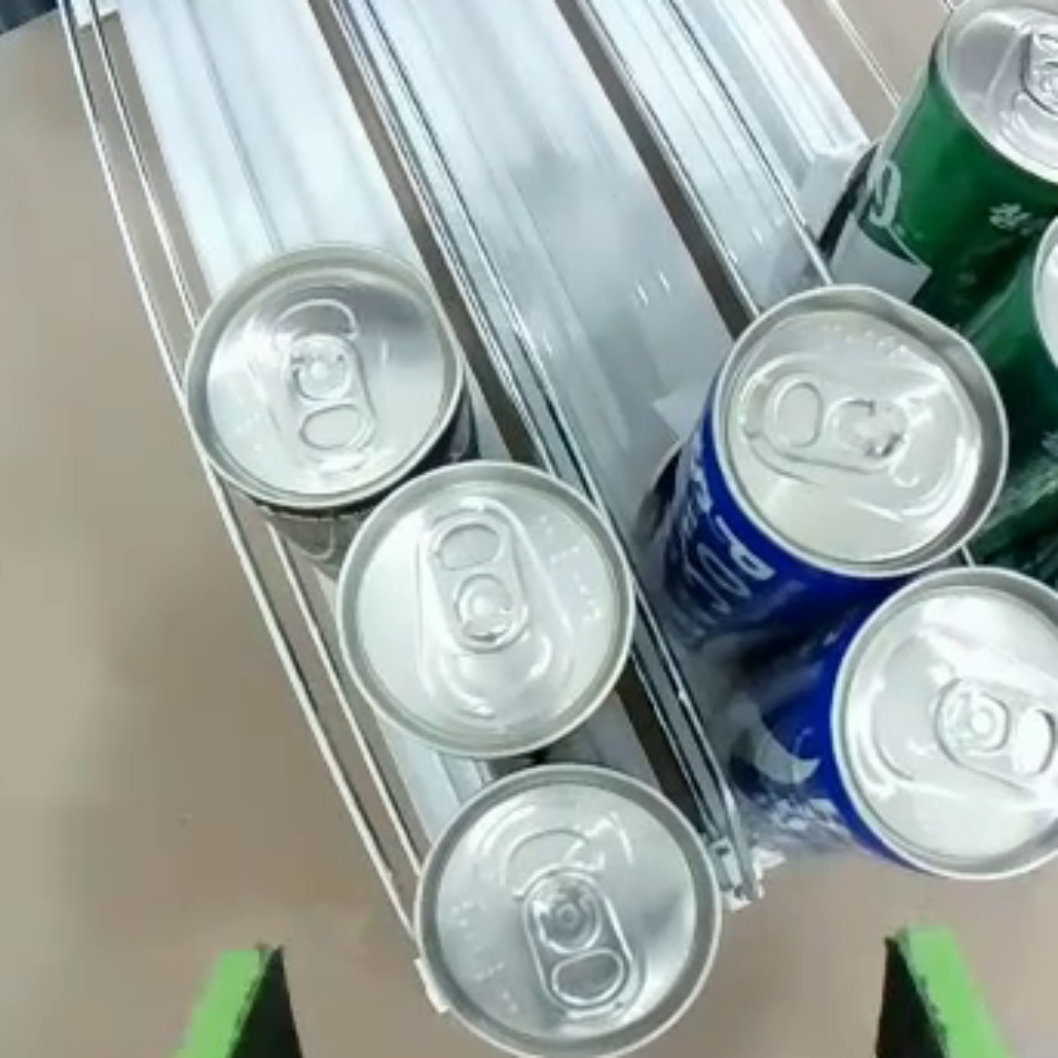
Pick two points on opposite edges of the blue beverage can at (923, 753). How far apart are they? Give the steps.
True size ~ 4.9 cm
Endpoints: (912, 867), (941, 572)
Apparent size = sqrt((941 - 912)**2 + (867 - 572)**2) = 296 px
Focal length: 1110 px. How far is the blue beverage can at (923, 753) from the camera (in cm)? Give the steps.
Distance = focal length * true size / apparent size = 1110 * 4.9 / 296 = 18.4 cm
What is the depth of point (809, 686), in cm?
19.3
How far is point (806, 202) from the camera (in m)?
0.334
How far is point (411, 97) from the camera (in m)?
0.334
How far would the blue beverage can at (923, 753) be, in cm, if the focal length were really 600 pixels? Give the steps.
Distance = focal length * true size / apparent size = 600 * 4.9 / 296 = 9.9 cm
